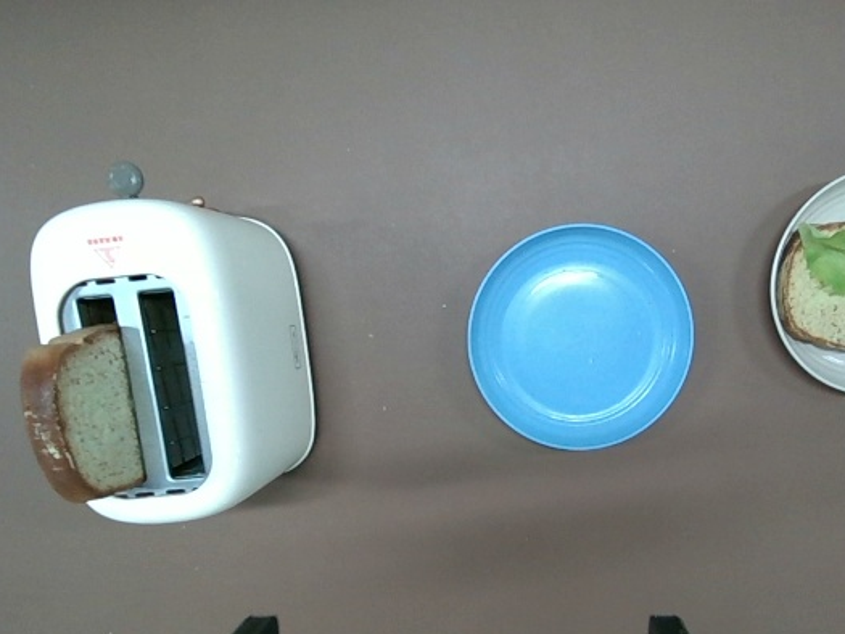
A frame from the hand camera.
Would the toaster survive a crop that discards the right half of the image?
Yes

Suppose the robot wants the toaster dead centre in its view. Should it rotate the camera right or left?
Left

